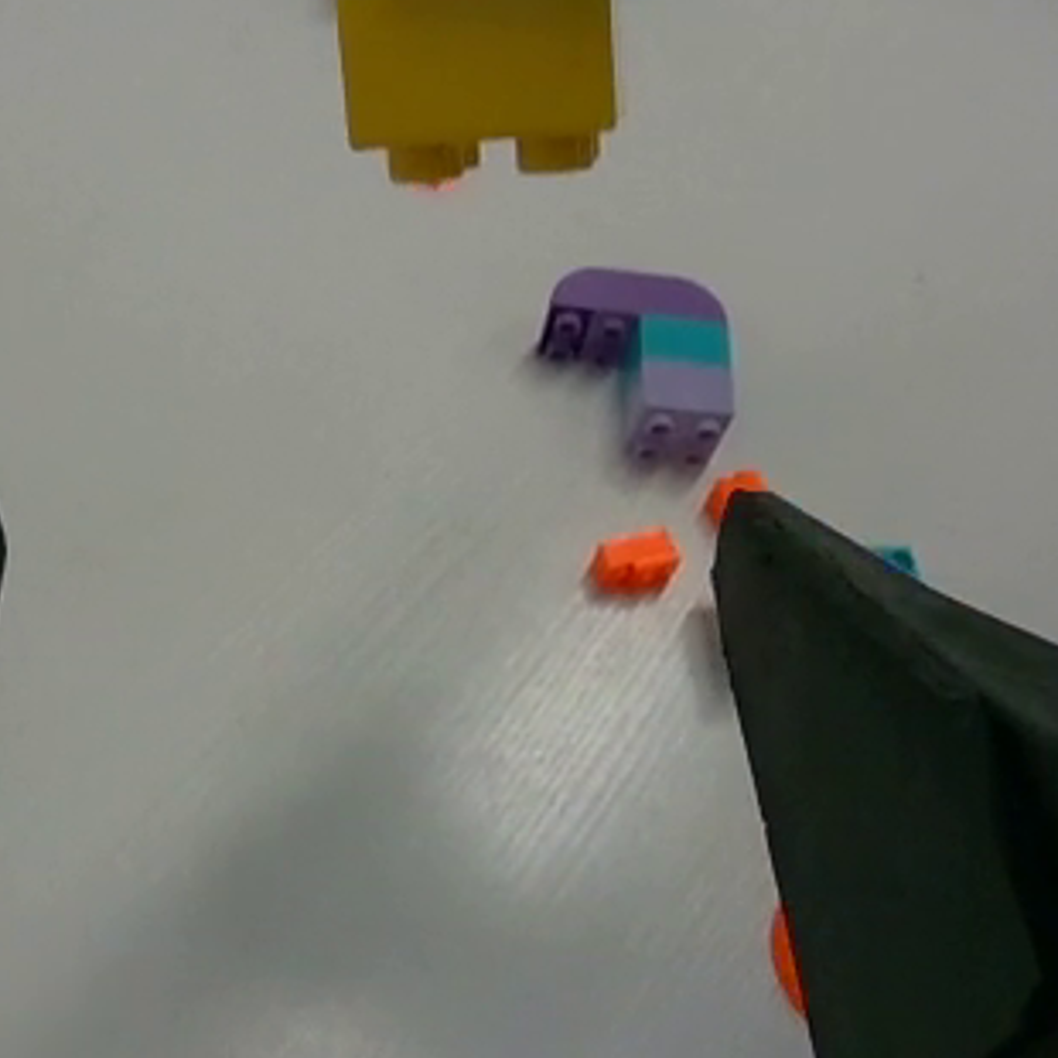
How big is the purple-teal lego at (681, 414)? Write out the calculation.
True size ~ 3.5 cm
Edge pixels: (626, 414), (732, 414)
Apparent size = 732 - 626 = 106 px
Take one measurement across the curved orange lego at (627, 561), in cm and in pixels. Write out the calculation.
True size ~ 2.7 cm
Edge pixels: (592, 561), (677, 561)
Apparent size = 677 - 592 = 85 px
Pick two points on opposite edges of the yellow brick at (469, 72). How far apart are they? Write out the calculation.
True size ~ 3.1 cm
Edge pixels: (345, 79), (614, 64)
Apparent size = sqrt((614 - 345)**2 + (79 - 64)**2) = 269 px
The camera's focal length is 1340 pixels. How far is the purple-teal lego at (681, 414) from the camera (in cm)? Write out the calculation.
Distance from the camera = focal length * true size / apparent size = 1340 * 3.5 / 106 = 44.2 cm
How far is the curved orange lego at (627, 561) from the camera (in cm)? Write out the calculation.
Distance from the camera = focal length * true size / apparent size = 1340 * 2.7 / 85 = 42.6 cm
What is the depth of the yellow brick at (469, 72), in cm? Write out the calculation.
Distance from the camera = focal length * true size / apparent size = 1340 * 3.1 / 269 = 15.4 cm
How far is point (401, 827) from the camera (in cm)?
38.4
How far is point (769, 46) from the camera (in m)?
0.597
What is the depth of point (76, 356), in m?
0.468
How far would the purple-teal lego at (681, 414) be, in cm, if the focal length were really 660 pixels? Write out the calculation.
Distance from the camera = focal length * true size / apparent size = 660 * 3.5 / 106 = 21.8 cm
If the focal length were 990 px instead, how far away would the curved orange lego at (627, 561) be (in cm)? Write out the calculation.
Distance from the camera = focal length * true size / apparent size = 990 * 2.7 / 85 = 31.4 cm
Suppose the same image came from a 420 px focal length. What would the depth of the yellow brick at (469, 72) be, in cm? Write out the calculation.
Distance from the camera = focal length * true size / apparent size = 420 * 3.1 / 269 = 4.8 cm
